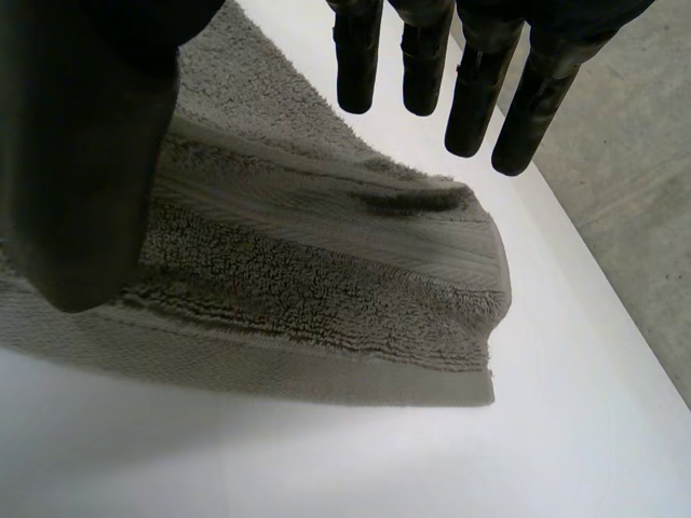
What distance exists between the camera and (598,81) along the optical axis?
572mm

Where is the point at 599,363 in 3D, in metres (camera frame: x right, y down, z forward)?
(0.217, 0.090, 0.354)

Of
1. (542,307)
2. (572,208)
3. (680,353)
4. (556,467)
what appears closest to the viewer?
(556,467)

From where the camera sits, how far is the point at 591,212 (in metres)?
0.559

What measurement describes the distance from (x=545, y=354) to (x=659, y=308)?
299mm

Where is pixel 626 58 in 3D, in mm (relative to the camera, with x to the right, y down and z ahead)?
(373, -257, 551)

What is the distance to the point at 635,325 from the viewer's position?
19.67 inches

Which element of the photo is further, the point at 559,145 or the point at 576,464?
the point at 559,145

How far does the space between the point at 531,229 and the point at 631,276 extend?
188mm

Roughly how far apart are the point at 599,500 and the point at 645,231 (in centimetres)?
38.5

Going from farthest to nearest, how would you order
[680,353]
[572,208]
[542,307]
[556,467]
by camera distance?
[572,208]
[680,353]
[542,307]
[556,467]

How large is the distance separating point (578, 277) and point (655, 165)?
0.641 feet

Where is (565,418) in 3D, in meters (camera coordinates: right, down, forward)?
(0.142, 0.103, 0.268)

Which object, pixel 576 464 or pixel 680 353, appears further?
pixel 680 353

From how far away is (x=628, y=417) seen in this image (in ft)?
1.100

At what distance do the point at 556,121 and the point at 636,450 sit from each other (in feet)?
1.511

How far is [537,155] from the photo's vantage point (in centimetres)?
62.2

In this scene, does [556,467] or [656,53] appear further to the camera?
[656,53]

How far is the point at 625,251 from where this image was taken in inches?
20.61

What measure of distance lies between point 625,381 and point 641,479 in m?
0.102

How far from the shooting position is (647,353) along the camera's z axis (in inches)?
18.49

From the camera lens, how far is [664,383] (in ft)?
1.482

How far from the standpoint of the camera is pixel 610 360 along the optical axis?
37.6cm
